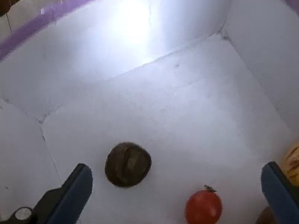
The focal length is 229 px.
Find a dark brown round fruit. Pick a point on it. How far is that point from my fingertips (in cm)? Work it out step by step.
Where the fingertips would meet: pixel (177, 163), depth ≈ 13.1 cm
Dark brown round fruit: pixel (127, 165), depth ≈ 18.3 cm
Ahead = object depth − fingertip depth = 18.3 − 13.1 = 5.2 cm
Right of the fingertips ≈ -4.1 cm
Down from the fingertips ≈ 1.6 cm
Straight-line distance = √(ahead² + right² + down²) = √(5.2² + (-4.1)² + 1.6²) = 6.8 cm
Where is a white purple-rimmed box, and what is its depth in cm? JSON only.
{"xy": [197, 35], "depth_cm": 24.5}
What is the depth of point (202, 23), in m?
0.23
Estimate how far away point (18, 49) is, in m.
0.13
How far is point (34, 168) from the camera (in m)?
0.16
